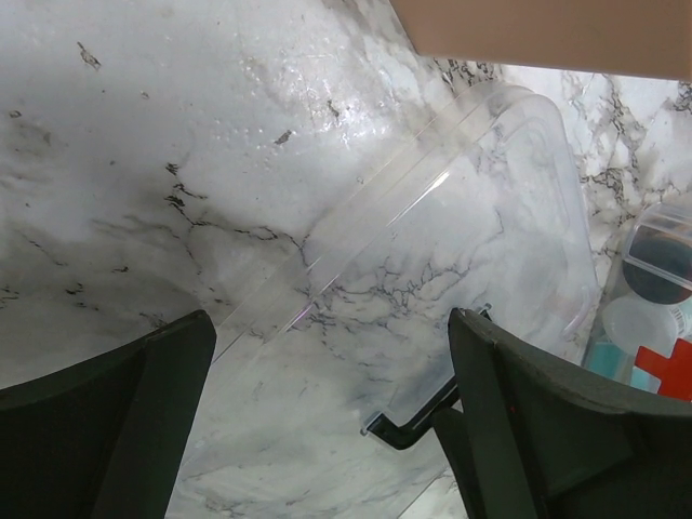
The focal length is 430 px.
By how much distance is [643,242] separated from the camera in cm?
27.5

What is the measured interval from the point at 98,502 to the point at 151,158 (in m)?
0.09

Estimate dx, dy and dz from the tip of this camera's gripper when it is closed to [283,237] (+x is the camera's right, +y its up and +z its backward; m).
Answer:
(-0.017, 0.028, -0.003)

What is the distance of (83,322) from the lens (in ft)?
0.42

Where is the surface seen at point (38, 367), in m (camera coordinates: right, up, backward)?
(-0.095, -0.031, -0.128)

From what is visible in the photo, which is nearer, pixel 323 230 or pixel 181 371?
pixel 181 371

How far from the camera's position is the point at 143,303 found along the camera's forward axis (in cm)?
13.7

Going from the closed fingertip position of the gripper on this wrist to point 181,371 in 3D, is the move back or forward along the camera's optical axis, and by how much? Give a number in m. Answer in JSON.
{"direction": "back", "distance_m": 0.029}

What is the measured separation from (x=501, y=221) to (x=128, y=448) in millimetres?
183

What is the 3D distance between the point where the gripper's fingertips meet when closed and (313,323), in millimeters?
30

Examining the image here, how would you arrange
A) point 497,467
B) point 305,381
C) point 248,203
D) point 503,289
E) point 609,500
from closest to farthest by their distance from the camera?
point 609,500, point 497,467, point 248,203, point 305,381, point 503,289

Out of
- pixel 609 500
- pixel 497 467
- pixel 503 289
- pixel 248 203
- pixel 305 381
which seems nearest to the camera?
pixel 609 500

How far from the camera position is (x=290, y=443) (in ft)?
0.66

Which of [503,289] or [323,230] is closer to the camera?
[323,230]

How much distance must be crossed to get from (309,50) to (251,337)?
104 mm

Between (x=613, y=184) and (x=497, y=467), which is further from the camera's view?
(x=613, y=184)

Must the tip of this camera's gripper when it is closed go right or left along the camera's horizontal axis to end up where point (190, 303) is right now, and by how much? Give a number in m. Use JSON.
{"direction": "left", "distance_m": 0.047}

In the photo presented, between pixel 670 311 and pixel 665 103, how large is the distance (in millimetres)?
132

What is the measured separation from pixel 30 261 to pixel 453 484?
0.31 m

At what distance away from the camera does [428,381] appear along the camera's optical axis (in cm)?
23.9

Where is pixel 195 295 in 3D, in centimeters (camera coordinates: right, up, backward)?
(-5.3, -1.0, -14.5)

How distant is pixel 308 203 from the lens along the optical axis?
15.2 centimetres

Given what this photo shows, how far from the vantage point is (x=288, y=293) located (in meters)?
0.16

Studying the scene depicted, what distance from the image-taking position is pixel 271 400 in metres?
0.18

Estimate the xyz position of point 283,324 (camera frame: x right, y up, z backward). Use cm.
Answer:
(-2.6, -2.4, -17.0)

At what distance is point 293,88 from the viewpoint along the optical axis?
5.18 inches
